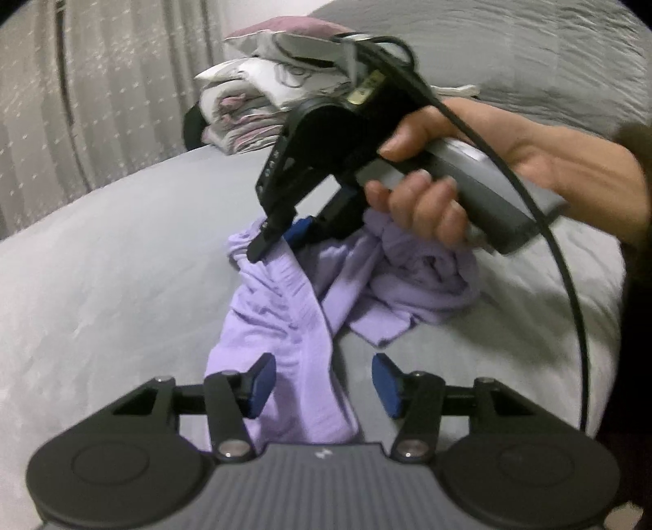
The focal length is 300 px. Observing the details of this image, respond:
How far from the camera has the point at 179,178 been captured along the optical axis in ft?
2.445

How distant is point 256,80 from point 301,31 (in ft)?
0.826

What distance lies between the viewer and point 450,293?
0.212 metres

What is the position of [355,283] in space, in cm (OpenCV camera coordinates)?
(2.2, -0.2, 22.6)

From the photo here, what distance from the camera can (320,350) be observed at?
0.181 m

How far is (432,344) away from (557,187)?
12.9 cm

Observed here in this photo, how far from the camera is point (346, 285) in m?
0.226

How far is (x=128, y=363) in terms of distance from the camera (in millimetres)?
205

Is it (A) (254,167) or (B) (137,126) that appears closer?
(A) (254,167)

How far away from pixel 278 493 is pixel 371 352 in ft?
0.510

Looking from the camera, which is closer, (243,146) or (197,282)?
(197,282)

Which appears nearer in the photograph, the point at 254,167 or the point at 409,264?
the point at 409,264

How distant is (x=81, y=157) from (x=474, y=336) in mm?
2488

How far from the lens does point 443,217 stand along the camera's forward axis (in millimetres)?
147

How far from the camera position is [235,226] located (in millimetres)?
393

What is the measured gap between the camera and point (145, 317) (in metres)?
0.252

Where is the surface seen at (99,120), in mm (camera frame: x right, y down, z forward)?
(-1626, -1200, 1501)
